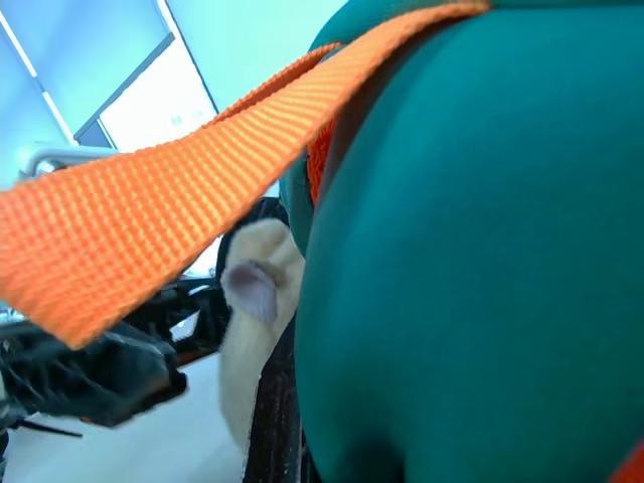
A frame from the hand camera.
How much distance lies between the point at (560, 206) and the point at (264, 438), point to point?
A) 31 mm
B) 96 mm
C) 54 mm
C
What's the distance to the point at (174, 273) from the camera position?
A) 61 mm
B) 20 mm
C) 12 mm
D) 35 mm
A
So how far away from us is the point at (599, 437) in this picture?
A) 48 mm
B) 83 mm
A
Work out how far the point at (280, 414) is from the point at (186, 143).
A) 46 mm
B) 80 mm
A
